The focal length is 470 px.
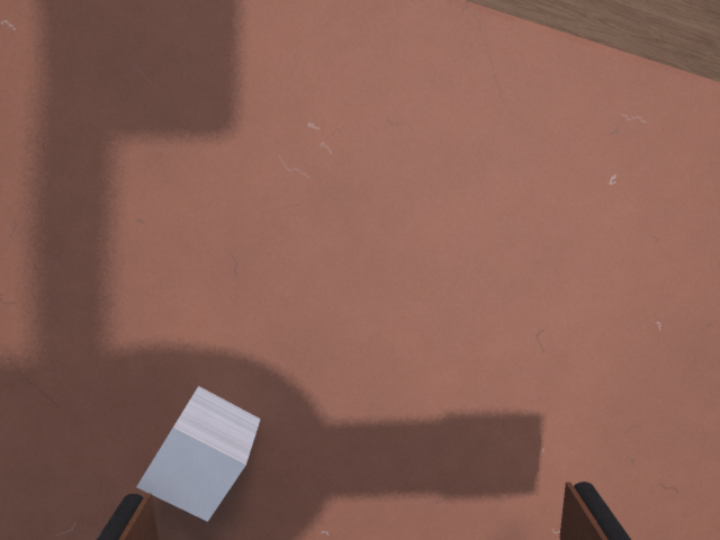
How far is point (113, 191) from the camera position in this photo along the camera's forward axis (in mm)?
120

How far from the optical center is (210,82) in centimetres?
11.4

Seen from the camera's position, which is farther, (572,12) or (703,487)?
(572,12)

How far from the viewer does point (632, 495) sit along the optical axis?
0.489ft

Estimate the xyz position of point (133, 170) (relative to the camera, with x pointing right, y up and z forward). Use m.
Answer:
(-0.058, 0.025, 0.119)

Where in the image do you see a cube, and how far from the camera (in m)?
(201,455), 0.117 m

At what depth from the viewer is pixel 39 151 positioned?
117 millimetres

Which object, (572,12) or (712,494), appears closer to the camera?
(712,494)

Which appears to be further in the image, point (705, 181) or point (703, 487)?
point (703, 487)

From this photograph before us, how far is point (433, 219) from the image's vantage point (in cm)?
12.4

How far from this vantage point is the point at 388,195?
12.2 cm

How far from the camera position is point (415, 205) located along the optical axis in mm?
123

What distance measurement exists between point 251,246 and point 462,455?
0.293 ft

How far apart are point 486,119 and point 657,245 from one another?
59mm

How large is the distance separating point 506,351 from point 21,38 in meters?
0.147

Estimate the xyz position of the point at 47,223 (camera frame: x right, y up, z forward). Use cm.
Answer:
(-8.1, 1.2, 12.2)

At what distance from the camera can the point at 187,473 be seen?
0.119 metres

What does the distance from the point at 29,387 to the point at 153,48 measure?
100 millimetres
